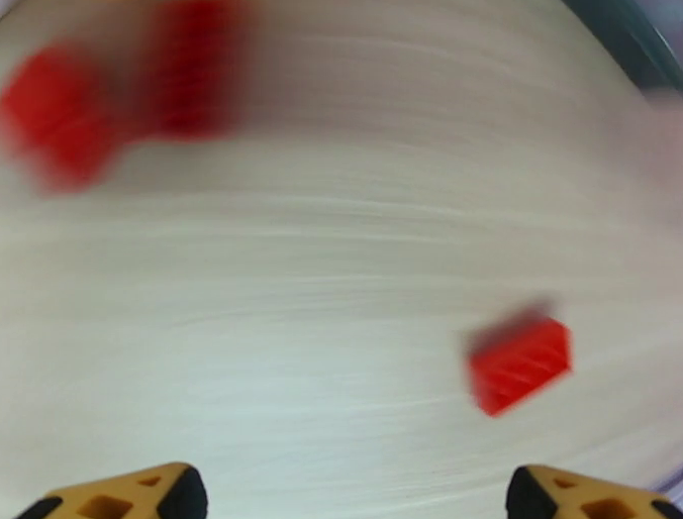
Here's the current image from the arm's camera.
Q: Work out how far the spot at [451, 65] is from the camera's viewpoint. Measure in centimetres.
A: 20.0 cm
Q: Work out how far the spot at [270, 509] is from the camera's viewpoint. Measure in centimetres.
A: 21.5 cm
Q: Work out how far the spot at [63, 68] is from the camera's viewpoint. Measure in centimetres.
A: 12.7 cm
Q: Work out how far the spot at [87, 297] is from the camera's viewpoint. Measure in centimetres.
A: 17.4 cm
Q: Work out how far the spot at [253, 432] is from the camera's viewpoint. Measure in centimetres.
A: 20.5 cm
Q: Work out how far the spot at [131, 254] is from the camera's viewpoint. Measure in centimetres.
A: 17.7 cm
